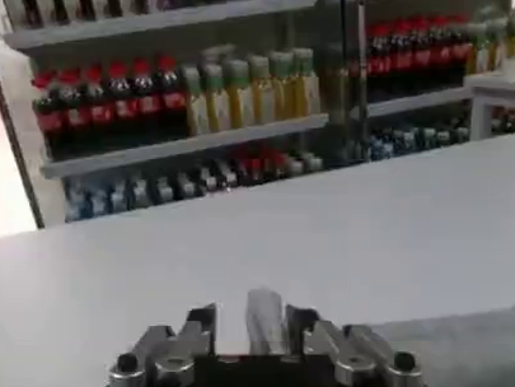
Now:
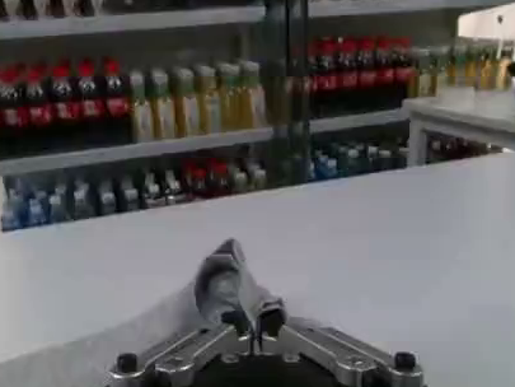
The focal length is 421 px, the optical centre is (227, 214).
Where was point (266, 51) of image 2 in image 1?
[318, 37]
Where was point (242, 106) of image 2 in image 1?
[295, 94]
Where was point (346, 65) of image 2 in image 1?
[400, 46]
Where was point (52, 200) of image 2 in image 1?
[114, 197]
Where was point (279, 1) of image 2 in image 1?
out of view
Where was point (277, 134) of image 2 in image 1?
[332, 120]
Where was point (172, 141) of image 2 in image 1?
[227, 133]
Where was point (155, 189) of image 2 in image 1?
[212, 181]
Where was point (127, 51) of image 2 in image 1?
[179, 47]
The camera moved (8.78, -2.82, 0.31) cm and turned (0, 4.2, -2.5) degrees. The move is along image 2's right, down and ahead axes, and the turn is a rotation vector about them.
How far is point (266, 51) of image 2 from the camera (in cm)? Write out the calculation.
Match in image 1: (318, 37)
Lens distortion: small
With the camera's turn undone = (318, 37) rotated by (0, -4.2, 2.5) degrees = (294, 43)
Parallax in x = 294 − 266 = 28 px
Pixels from centre = 294 − 227 = 67 px
Depth = (focal length × move right − pixels from centre × move ahead) / parallax = (421 × 8.78 − 67 × 0.31) / 28 = (3696.38 − 20.77) / 28 = 3675.61 / 28 = 131.3 cm
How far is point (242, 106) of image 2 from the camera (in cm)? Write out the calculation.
Match in image 1: (295, 94)
Lens distortion: small
With the camera's turn undone = (295, 94) rotated by (0, -4.2, 2.5) degrees = (269, 98)
Parallax in x = 269 − 242 = 27 px
Pixels from centre = 269 − 227 = 42 px
Depth = (focal length × move right − pixels from centre × move ahead) / parallax = (421 × 8.78 − 42 × 0.31) / 27 = (3696.38 − 13.02) / 27 = 3683.36 / 27 = 136.4 cm
